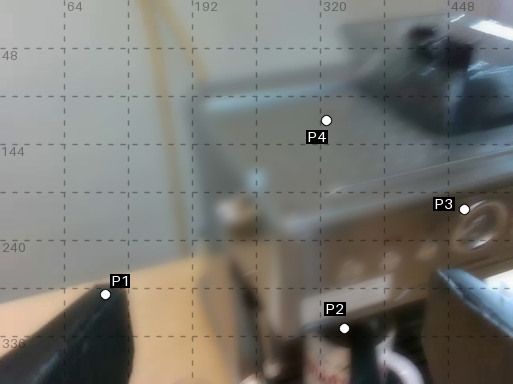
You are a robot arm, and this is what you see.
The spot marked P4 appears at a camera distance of 41.9 centimetres.
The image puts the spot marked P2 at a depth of 39.0 centimetres.
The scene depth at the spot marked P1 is 10.7 centimetres.
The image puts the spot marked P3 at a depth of 33.2 centimetres.
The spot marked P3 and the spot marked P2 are 13.3 centimetres apart.
